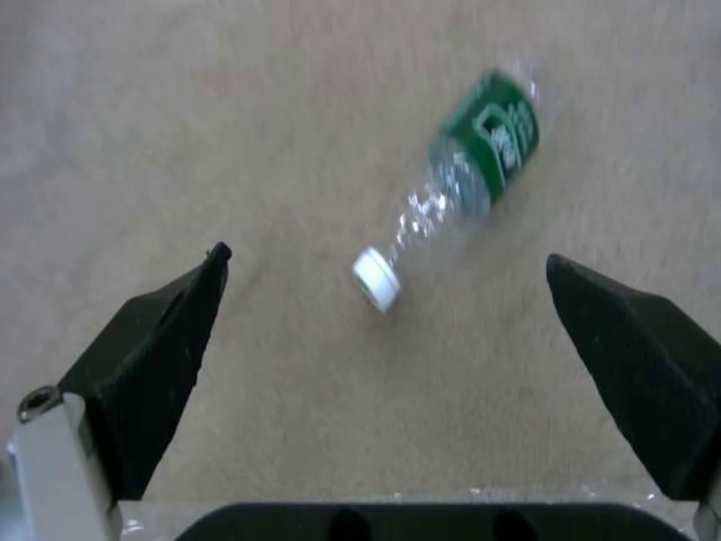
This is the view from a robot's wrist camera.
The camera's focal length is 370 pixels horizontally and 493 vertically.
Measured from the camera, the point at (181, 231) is 285 mm away.
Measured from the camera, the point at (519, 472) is 212 mm away.
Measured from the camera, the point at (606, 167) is 259 mm away.
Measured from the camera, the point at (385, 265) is 229 mm away.
